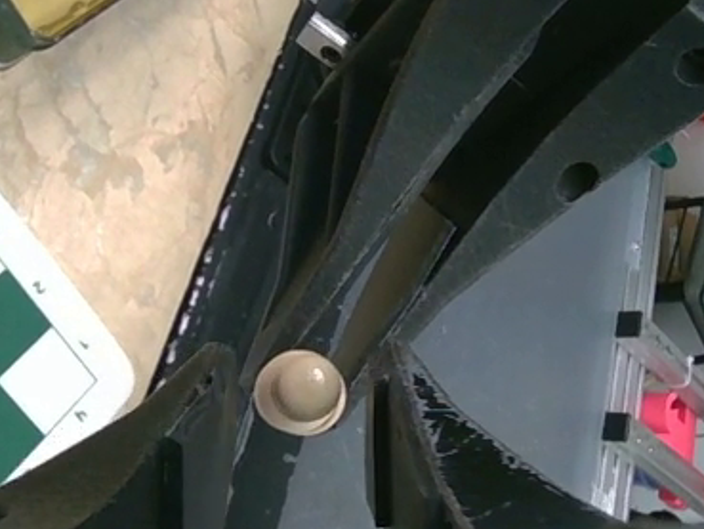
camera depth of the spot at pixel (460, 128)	0.165 m
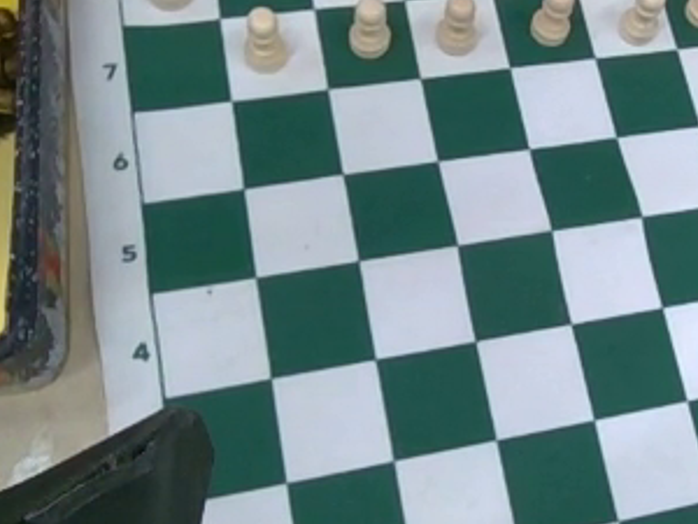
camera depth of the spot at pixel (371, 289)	0.372 m
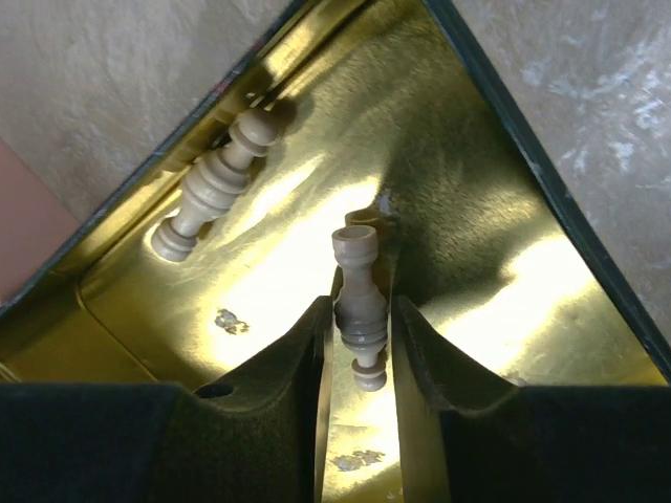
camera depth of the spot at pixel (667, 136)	0.112 m
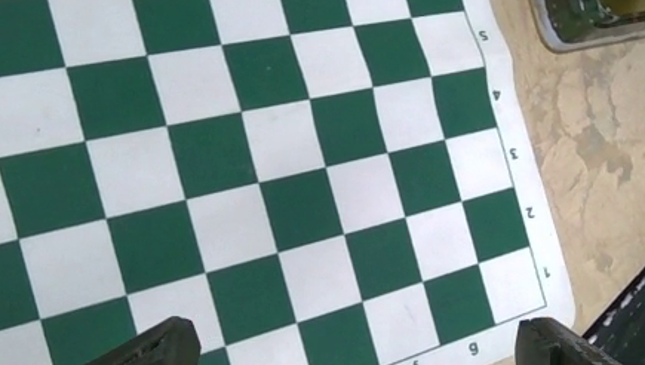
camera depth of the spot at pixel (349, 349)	0.329 m
